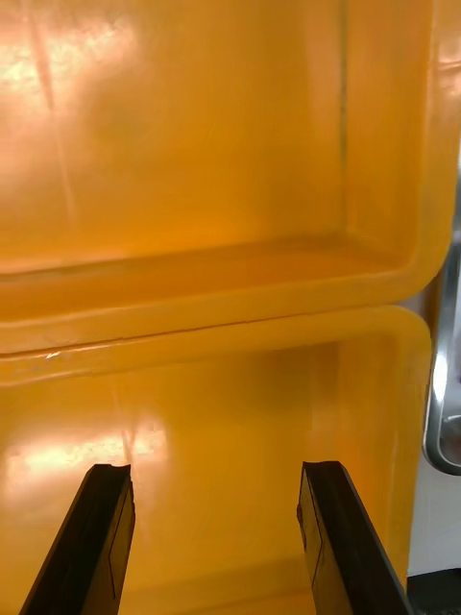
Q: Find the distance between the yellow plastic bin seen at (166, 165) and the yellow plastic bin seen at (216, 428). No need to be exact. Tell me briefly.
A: roughly 17cm
